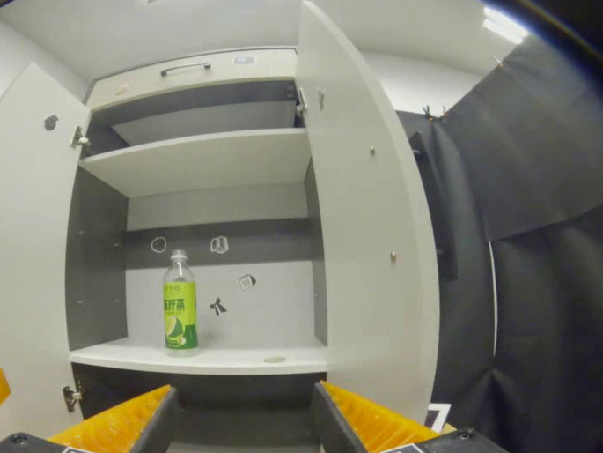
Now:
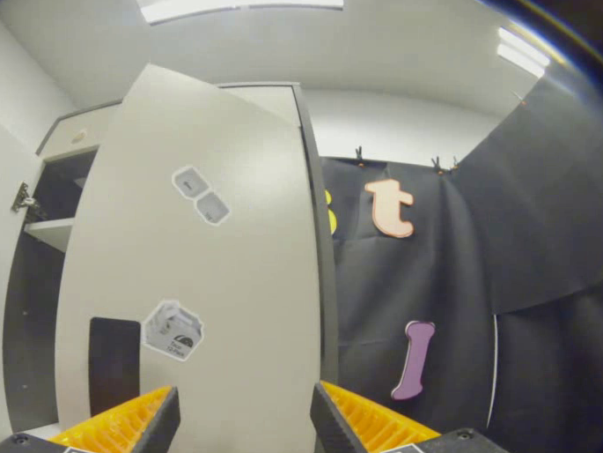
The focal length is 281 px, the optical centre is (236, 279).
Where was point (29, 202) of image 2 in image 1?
[83, 140]
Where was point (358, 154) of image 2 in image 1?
hidden
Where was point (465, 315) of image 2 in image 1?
[460, 241]
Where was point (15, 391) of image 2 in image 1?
[71, 306]
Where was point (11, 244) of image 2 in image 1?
[71, 175]
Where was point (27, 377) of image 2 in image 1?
[82, 293]
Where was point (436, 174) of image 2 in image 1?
[427, 120]
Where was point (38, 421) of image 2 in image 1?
[92, 343]
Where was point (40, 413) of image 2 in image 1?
[91, 331]
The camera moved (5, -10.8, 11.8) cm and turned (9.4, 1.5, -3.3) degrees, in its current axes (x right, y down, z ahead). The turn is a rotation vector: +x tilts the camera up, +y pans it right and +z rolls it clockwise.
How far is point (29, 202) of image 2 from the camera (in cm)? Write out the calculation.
In image 1: (83, 140)
Lens distortion: too large to triangulate
Estimated depth: about 37.4 cm
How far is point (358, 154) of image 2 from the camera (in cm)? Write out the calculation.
In image 1: hidden, so can't triangulate
Estimated depth: about 96.3 cm
